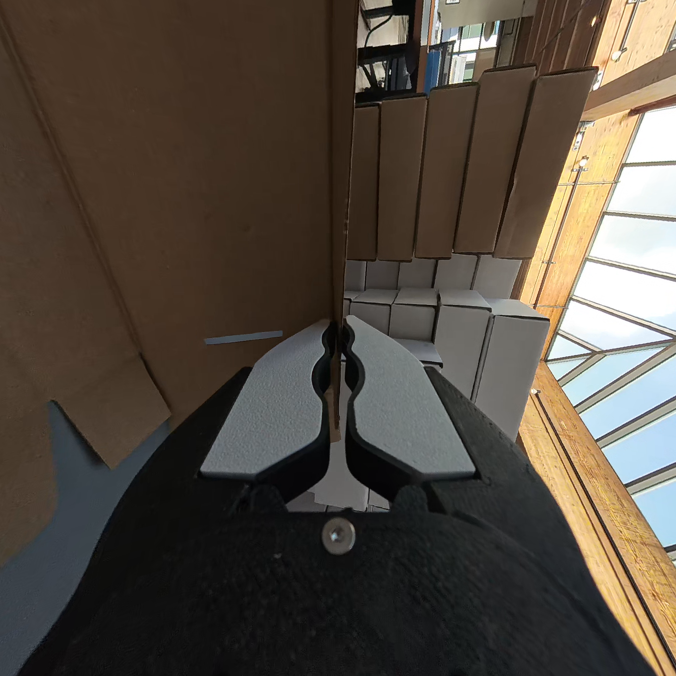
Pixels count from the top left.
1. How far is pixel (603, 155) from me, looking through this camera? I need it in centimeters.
484.6 cm.
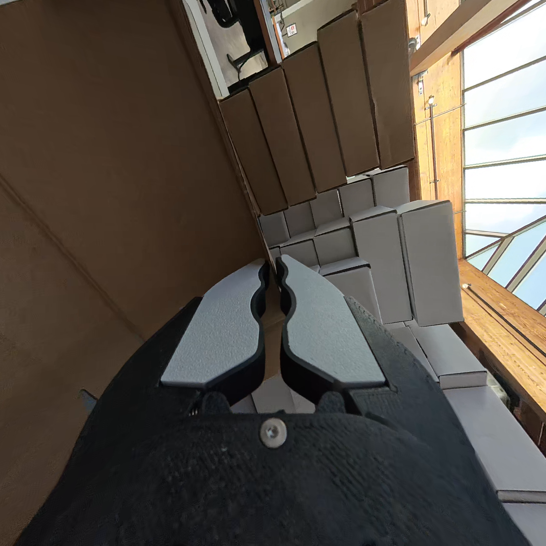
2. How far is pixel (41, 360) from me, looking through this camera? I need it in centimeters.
10.4 cm.
